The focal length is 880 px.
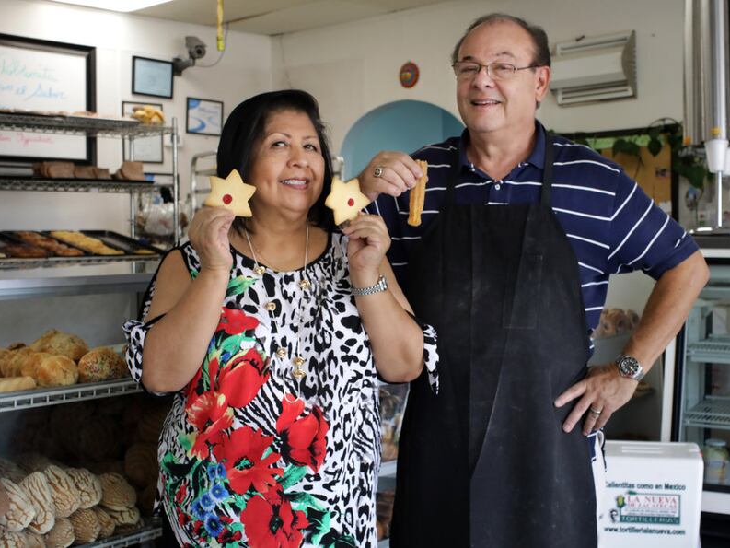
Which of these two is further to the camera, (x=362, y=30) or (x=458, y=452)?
(x=362, y=30)

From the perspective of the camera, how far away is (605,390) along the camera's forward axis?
80.2 inches

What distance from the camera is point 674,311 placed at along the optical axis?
2.12m

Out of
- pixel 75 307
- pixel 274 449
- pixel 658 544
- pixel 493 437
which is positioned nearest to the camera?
pixel 274 449

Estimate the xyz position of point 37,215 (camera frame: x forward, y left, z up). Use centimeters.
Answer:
(669, 251, 45)

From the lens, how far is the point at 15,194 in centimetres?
655

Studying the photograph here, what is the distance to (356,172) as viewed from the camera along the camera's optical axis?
8336 mm

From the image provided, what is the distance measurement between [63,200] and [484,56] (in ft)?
17.9

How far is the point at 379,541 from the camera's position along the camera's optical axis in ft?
8.98

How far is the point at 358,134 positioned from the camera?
26.8 feet

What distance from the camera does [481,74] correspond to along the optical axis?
2036 millimetres

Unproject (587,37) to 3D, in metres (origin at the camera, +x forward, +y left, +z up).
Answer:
(6.22, -1.58, 1.68)

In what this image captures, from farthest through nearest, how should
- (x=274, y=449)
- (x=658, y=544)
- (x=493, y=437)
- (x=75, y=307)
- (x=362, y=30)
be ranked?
(x=362, y=30) → (x=658, y=544) → (x=75, y=307) → (x=493, y=437) → (x=274, y=449)

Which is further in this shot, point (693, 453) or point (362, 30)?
point (362, 30)

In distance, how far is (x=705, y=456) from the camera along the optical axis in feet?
12.3

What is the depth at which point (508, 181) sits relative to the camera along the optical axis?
2.07 m

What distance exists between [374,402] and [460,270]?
41cm

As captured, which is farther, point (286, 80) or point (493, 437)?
point (286, 80)

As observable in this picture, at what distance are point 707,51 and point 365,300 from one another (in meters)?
2.94

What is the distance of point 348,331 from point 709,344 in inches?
94.5

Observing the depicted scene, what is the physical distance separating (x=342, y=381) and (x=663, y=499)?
2040 mm

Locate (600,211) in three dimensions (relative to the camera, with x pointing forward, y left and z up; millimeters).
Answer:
(2032, -547, 145)

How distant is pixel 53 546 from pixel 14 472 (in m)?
0.20
